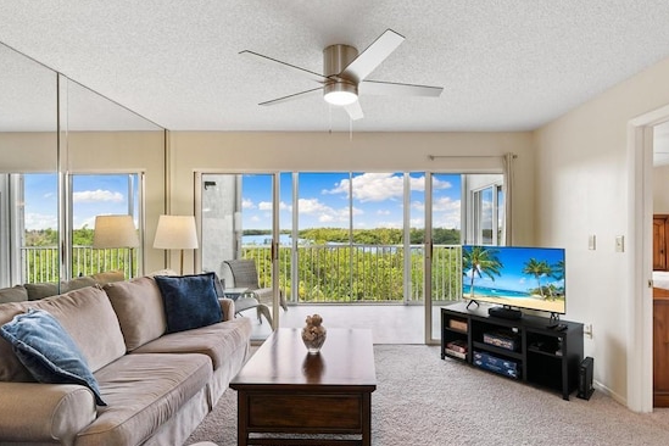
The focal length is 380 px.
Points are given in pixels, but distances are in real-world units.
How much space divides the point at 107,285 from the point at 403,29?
2656 mm

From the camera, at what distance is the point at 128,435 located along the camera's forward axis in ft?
5.50

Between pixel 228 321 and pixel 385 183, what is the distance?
3.68m

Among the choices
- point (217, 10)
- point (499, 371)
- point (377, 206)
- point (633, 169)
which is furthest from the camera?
point (377, 206)

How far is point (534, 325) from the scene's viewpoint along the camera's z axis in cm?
298

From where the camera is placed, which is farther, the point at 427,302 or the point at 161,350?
the point at 427,302

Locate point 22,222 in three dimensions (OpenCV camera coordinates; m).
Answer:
(-2.13, 0.00, 2.73)

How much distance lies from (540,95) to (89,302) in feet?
11.9

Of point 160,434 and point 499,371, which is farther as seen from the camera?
point 499,371

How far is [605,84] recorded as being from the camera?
2.79 m

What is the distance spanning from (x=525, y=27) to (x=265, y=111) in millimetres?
2246

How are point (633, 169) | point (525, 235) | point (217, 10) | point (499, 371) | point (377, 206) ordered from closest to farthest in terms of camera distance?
point (217, 10) → point (633, 169) → point (499, 371) → point (525, 235) → point (377, 206)

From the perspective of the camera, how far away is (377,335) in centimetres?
461

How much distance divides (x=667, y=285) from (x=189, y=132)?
17.8 feet

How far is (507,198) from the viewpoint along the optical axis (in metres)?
4.09

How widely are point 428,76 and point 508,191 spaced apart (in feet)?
6.58

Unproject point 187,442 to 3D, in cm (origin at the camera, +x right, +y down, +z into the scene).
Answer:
(-87, 131, 227)

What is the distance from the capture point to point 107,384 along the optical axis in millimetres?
2083

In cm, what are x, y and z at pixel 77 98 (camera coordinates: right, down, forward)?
(-198, -96, 309)

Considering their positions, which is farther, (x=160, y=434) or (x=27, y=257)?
(x=27, y=257)

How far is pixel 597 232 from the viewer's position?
2.99 metres

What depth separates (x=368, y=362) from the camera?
7.42ft

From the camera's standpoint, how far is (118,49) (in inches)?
93.9
